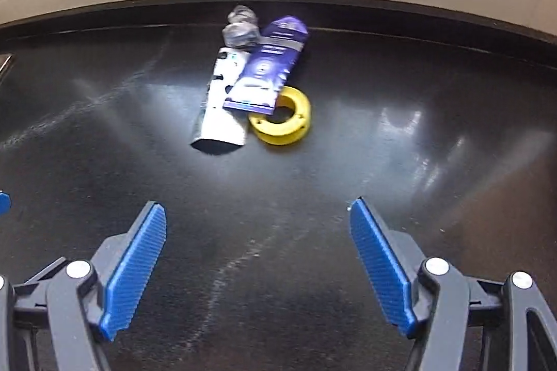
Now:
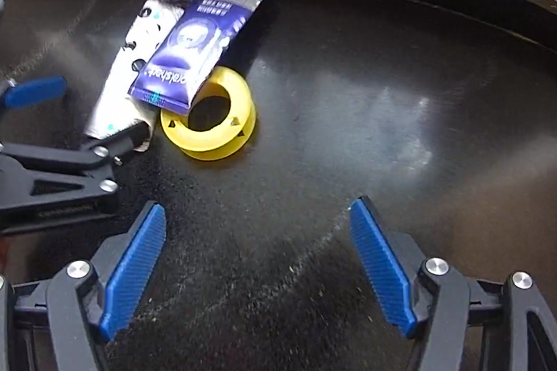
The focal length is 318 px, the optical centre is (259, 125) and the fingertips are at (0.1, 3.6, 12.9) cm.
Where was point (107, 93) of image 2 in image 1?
[208, 106]
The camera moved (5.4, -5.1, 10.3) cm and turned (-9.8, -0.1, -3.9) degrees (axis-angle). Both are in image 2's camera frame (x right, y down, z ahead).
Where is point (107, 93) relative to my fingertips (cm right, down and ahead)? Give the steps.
Match in image 1: (208, 106)
Lens distortion: too large to triangulate
Depth ≈ 20.0 cm
Right of the camera ≈ -10.5 cm
Down from the camera ≈ -2.2 cm
Offset = (right, down, depth) − fingertips = (-10.5, -2.2, 20.0) − (0.1, 3.6, 12.9) = (-10.6, -5.8, 7.1) cm
Between the fingers? no
